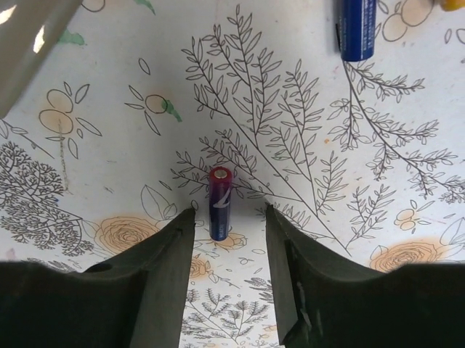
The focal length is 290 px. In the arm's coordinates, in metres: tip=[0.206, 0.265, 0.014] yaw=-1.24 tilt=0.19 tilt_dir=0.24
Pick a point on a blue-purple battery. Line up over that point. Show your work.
Blue-purple battery: at (220, 175)
Going straight down, the gripper lands at: (230, 213)
Offset right in the image ~ -0.005 m
Offset up in the image ~ 0.027 m
Image right, in the arm's axes = (cos(yaw), sin(yaw)) = (cos(-1.24), sin(-1.24)) = (0.325, -0.946)
Image up, in the arm's axes = (-sin(yaw), cos(yaw)) = (0.946, 0.325)
Move = offset right * image right + offset up * image up = -0.005 * (0.325, -0.946) + 0.027 * (0.946, 0.325) = (0.024, 0.014) m
Target = tip + move = (0.206, 0.265) + (0.024, 0.014) = (0.230, 0.279) m
Distance to move = sqrt(0.024**2 + 0.014**2) = 0.028 m
Already lined up (within 0.02 m)? 0.028 >= 0.02, so no
